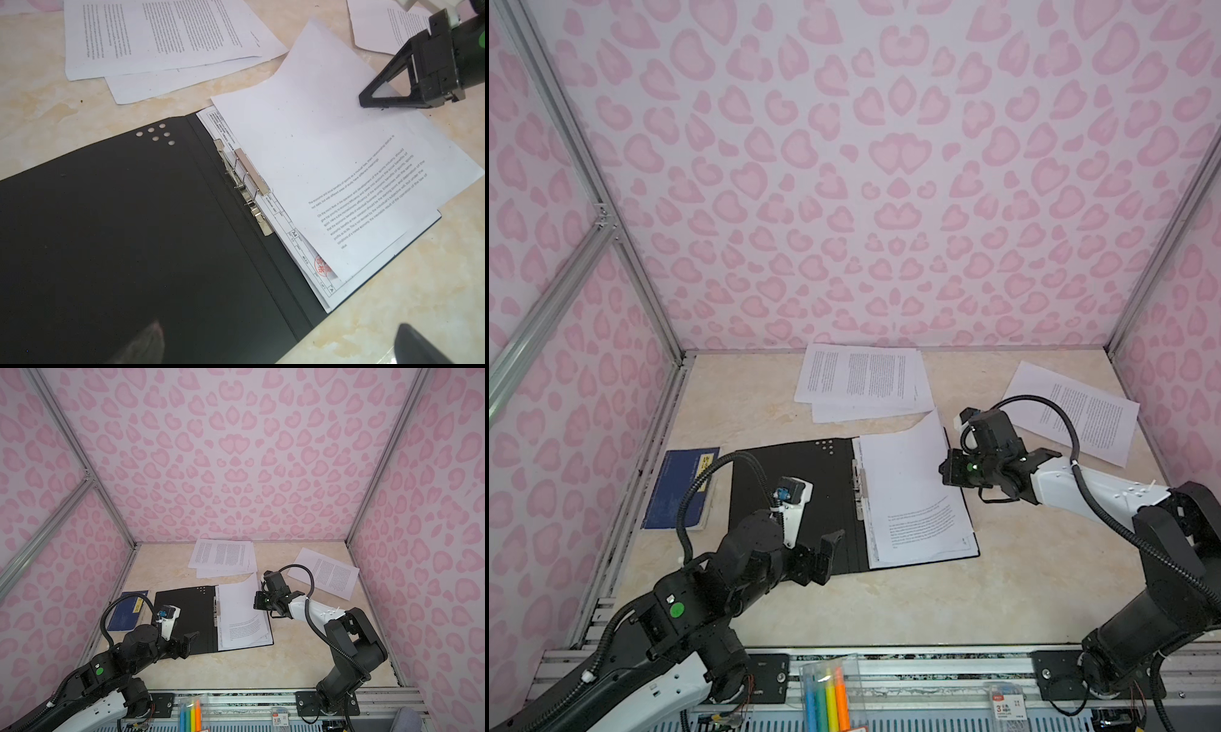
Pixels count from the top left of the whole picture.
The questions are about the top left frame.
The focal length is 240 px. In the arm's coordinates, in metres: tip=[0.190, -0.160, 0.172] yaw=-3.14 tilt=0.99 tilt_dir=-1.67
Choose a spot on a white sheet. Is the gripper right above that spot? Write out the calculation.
White sheet: at (313, 134)
Spot straight below the gripper: (249, 343)
Error right in the image ≈ 0.080 m
Error up in the image ≈ 0.251 m
Image right, in the arm's axes = (cos(yaw), sin(yaw)) = (cos(-3.14), sin(-3.14)) = (-1.000, -0.002)
Image up, in the arm's axes = (-sin(yaw), cos(yaw)) = (0.002, -1.000)
Move = error right × image right + error up × image up = 0.080 × (-1.000, -0.002) + 0.251 × (0.002, -1.000) = (-0.079, -0.251) m
New position = tip + move = (0.190, -0.160) + (-0.079, -0.251) = (0.111, -0.411) m
Length of the move = √((-0.079)² + (-0.251)²) = 0.263 m
Lined up (within 0.02 m)? 0.263 ≥ 0.02, so no
